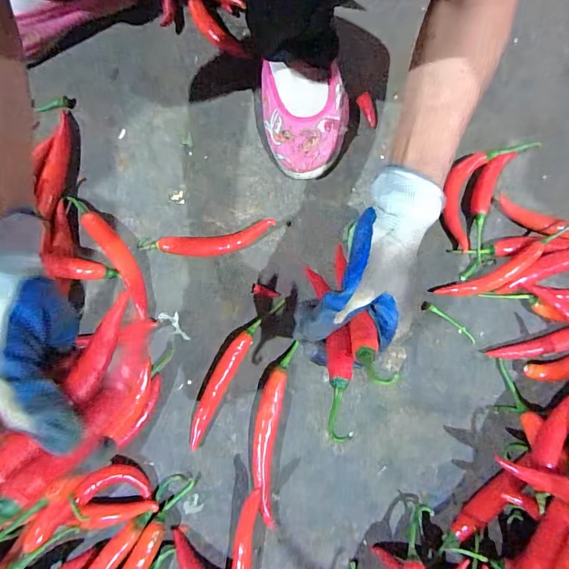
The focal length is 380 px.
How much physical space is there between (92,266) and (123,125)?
0.593 ft

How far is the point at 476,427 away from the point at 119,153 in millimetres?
489

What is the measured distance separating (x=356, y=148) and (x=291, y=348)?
0.810 ft

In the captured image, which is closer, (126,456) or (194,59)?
(126,456)

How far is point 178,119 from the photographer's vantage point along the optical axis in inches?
18.72

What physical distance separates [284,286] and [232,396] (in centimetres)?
12.5

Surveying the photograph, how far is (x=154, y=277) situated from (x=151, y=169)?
0.130 meters

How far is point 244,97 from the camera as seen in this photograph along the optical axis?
47.8cm

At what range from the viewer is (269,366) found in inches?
15.31

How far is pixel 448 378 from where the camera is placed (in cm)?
37.7

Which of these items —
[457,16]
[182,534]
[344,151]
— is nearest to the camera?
[457,16]

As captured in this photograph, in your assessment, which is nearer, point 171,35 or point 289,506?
point 289,506

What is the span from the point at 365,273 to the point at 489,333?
20.3 centimetres

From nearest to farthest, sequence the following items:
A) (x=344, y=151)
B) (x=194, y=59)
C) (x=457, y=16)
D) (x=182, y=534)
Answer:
(x=457, y=16)
(x=182, y=534)
(x=344, y=151)
(x=194, y=59)

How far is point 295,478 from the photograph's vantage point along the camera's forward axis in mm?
359

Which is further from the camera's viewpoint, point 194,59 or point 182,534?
point 194,59

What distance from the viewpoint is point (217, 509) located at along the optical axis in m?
0.356

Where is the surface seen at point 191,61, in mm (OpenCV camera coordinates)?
(-113, -274, 498)

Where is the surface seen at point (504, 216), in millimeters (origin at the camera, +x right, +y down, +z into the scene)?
(245, -74, 418)

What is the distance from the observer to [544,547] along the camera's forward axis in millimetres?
275

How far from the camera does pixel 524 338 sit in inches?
15.18

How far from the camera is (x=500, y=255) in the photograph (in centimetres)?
39.9

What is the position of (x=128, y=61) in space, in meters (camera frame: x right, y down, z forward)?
(-0.190, -0.272, 0.499)
